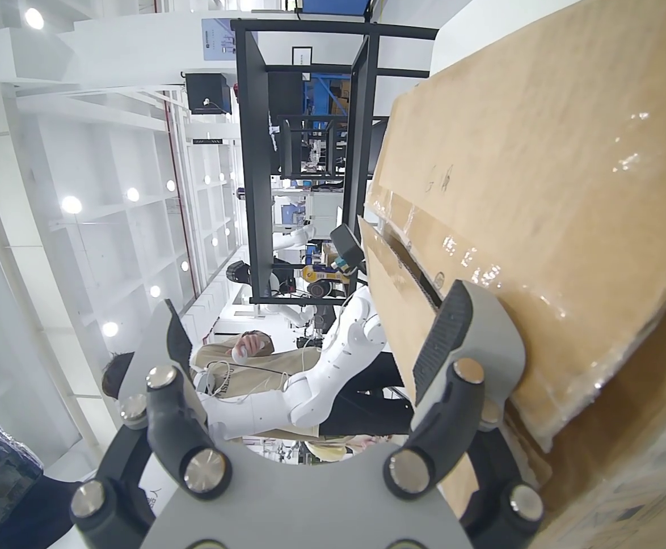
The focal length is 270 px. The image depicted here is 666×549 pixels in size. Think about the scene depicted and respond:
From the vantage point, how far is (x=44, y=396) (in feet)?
10.00

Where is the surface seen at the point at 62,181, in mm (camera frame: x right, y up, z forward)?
(-3497, 1185, 3222)

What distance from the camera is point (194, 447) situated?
61mm

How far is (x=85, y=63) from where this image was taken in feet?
8.96

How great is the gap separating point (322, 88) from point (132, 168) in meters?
3.40

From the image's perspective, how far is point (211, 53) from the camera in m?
2.90

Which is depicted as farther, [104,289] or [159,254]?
[159,254]

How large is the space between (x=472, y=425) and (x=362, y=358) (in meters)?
0.49

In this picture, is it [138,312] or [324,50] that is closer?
[324,50]

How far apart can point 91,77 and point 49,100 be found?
28.81 inches

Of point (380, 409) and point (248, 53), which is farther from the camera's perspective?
point (380, 409)

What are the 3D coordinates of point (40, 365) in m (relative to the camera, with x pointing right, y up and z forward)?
(-3.579, -1.125, 3.026)

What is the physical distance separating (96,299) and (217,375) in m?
4.00

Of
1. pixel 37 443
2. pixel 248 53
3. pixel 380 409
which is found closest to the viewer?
pixel 248 53

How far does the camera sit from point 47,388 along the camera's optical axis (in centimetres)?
310.1

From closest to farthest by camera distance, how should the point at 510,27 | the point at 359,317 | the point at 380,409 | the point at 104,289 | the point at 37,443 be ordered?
the point at 510,27
the point at 359,317
the point at 380,409
the point at 37,443
the point at 104,289

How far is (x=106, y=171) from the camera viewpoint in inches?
152.58

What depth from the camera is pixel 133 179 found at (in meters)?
4.30

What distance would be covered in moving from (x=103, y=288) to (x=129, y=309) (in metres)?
0.55

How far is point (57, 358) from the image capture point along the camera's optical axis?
3246mm

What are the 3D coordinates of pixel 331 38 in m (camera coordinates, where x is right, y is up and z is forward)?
(-0.016, 2.752, 3.079)

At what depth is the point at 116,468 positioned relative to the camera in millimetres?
64

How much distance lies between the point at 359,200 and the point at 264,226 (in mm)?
331
